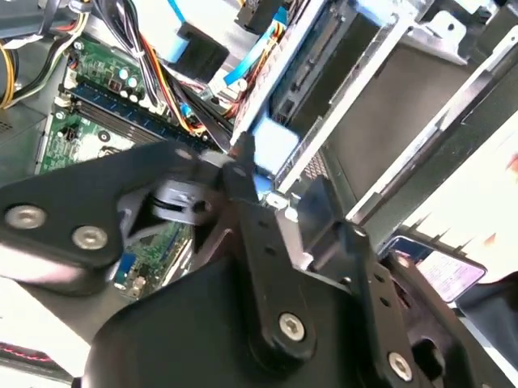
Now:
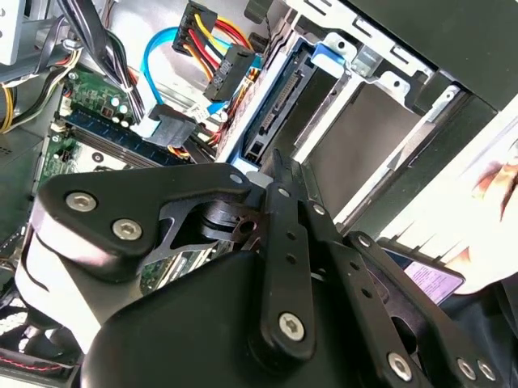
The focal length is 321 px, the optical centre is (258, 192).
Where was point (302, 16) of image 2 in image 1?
out of view
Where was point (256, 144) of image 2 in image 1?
[287, 102]
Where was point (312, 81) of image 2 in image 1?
[352, 28]
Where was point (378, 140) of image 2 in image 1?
[413, 107]
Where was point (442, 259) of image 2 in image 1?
[463, 249]
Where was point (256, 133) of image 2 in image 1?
[286, 90]
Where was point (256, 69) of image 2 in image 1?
[282, 27]
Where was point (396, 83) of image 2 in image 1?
[451, 27]
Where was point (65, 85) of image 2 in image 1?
[70, 55]
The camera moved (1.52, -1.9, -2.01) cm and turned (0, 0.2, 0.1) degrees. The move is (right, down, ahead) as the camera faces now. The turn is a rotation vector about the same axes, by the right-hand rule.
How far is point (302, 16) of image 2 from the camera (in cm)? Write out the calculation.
In image 1: out of view, so can't triangulate
Estimated depth ≈ 17.5 cm
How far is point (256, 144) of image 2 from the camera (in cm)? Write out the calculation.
In image 1: (287, 102)
Lens distortion: small
With the camera's turn undone = (287, 102) rotated by (0, -0.2, -0.1) degrees = (286, 102)
Shift in y = 102 - 144 = -42 px
Pixels from centre = 102 - 192 = -90 px
Depth = (focal length × move down - pixels from centre × move ahead) / shift = (321 × (-1.9) - (-90) × (-2.01)) / (-42) = (-609.9 - 180.9) / (-42) = -790.8 / (-42) = 18.8 cm
